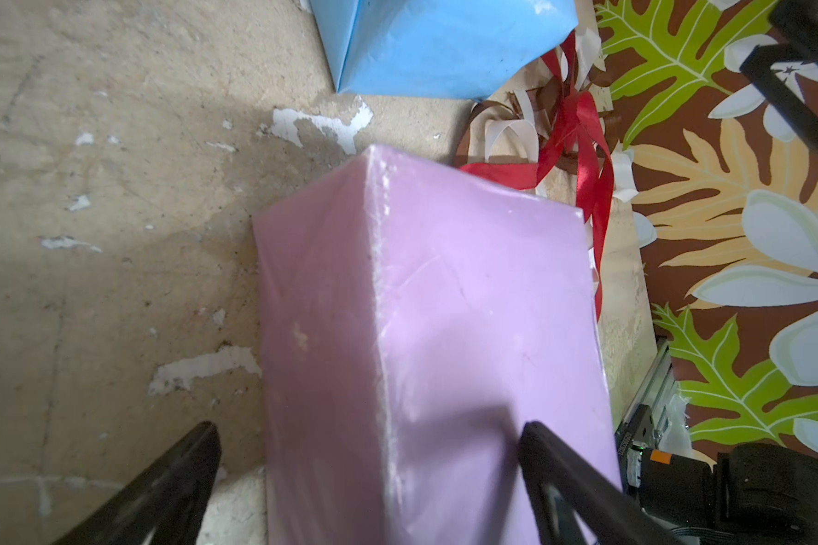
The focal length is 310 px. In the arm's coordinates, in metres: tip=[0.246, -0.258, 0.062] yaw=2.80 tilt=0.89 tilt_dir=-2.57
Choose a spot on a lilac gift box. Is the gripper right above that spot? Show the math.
Lilac gift box: at (430, 331)
Going straight down, the gripper lands at: (374, 441)
Gap right in the image ≈ -0.003 m
Gap up in the image ≈ 0.031 m
Image right, in the arm's axes = (cos(yaw), sin(yaw)) = (cos(2.80), sin(2.80)) = (-0.942, 0.335)
Image up, in the arm's axes = (-sin(yaw), cos(yaw)) = (-0.335, -0.942)
Move = gap right × image right + gap up × image up = -0.003 × (-0.942, 0.335) + 0.031 × (-0.335, -0.942) = (-0.008, -0.030) m
New position = tip + move = (0.246, -0.258) + (-0.008, -0.030) = (0.238, -0.288) m
Length of the move = √((-0.008)² + (-0.030)²) = 0.031 m
Lined up (within 0.02 m)? 0.031 ≥ 0.02, so no
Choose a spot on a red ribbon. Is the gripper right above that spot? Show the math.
Red ribbon: at (577, 122)
Going straight down, the gripper lands at: (374, 441)
Gap right in the image ≈ 0.245 m
Gap up in the image ≈ 0.209 m
Image right, in the arm's axes = (cos(yaw), sin(yaw)) = (cos(2.80), sin(2.80)) = (-0.942, 0.335)
Image up, in the arm's axes = (-sin(yaw), cos(yaw)) = (-0.335, -0.942)
Move = gap right × image right + gap up × image up = 0.245 × (-0.942, 0.335) + 0.209 × (-0.335, -0.942) = (-0.301, -0.115) m
New position = tip + move = (0.246, -0.258) + (-0.301, -0.115) = (-0.055, -0.373) m
Length of the move = √((-0.301)² + (-0.115)²) = 0.322 m
Lined up (within 0.02 m)? 0.322 ≥ 0.02, so no
